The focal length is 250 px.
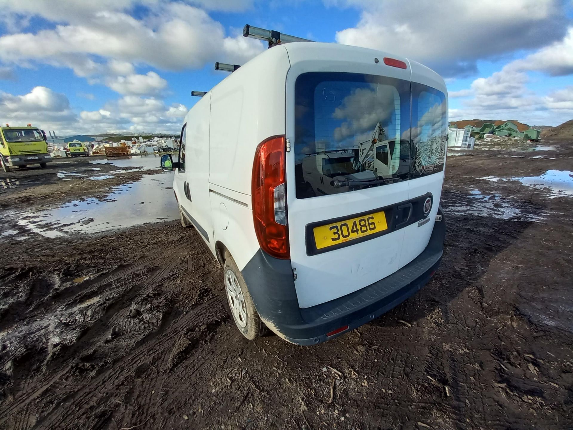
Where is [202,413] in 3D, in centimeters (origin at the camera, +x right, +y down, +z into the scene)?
(-57, 135, 173)

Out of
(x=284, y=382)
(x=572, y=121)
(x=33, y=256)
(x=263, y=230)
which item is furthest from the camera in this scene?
(x=572, y=121)

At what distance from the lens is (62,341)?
2367 millimetres

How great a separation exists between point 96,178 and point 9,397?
13745 mm

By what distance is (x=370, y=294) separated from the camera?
200 centimetres

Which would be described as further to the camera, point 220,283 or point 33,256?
point 33,256

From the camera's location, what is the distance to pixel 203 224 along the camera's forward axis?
3.16m

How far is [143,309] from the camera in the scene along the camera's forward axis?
9.16ft

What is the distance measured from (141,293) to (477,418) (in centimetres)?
332

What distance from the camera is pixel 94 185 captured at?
10.7 meters

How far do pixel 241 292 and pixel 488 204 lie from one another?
22.6ft

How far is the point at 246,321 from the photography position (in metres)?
2.17

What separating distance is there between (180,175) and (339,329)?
3.75m

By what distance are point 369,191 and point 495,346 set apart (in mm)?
1793

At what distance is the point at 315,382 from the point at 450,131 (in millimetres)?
29074

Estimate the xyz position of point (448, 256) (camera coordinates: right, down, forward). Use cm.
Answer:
(238, 61, 374)

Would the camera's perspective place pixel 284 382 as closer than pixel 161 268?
Yes

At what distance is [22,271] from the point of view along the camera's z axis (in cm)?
362

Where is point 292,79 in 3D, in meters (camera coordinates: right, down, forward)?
(0.04, -0.79, 1.48)

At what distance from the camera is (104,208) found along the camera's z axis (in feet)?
23.0

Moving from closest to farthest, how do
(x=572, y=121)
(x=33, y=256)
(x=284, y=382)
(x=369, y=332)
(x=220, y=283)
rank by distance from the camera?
(x=284, y=382) → (x=369, y=332) → (x=220, y=283) → (x=33, y=256) → (x=572, y=121)

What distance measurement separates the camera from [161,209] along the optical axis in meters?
6.74

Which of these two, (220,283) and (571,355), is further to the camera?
(220,283)
